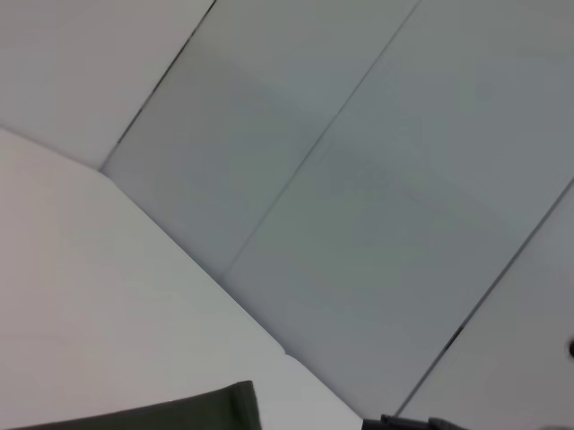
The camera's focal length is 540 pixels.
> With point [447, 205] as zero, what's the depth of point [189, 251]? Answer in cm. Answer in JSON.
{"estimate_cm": 18.8}
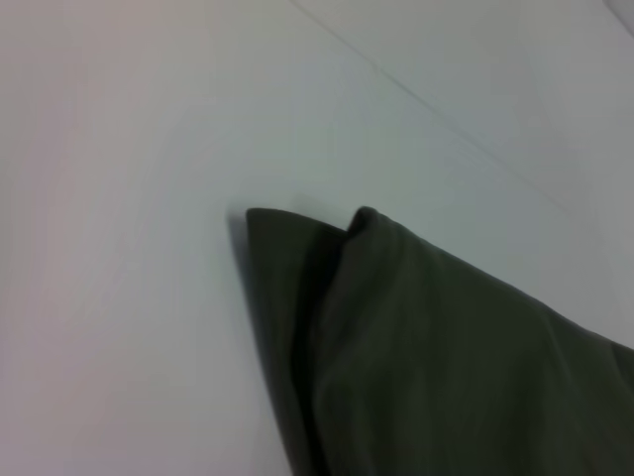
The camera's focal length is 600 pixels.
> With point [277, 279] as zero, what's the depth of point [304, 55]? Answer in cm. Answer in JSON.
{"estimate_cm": 9.2}
